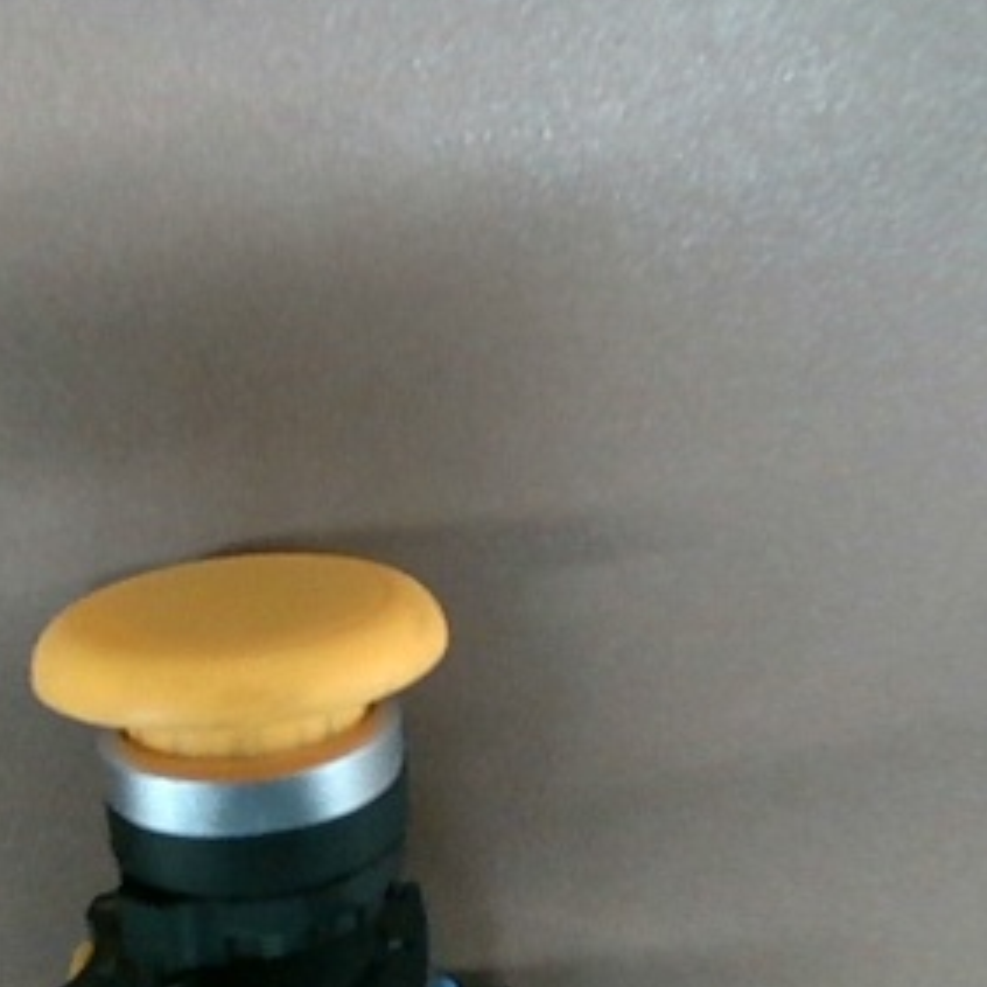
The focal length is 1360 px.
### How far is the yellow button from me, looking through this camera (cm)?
13.2

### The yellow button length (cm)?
4.2

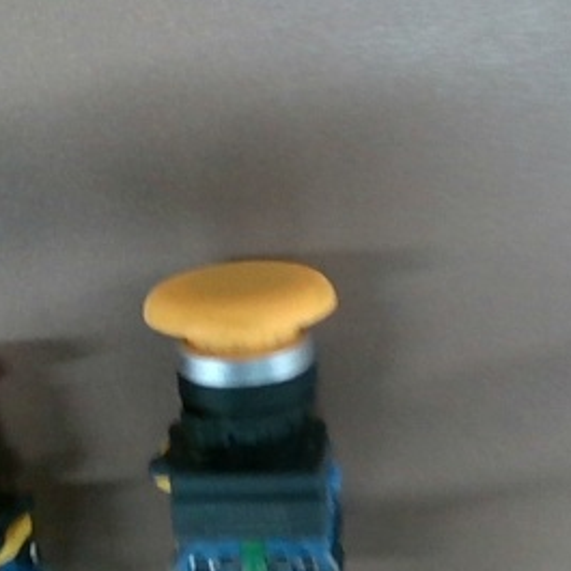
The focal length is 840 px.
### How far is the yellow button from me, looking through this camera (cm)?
17.1

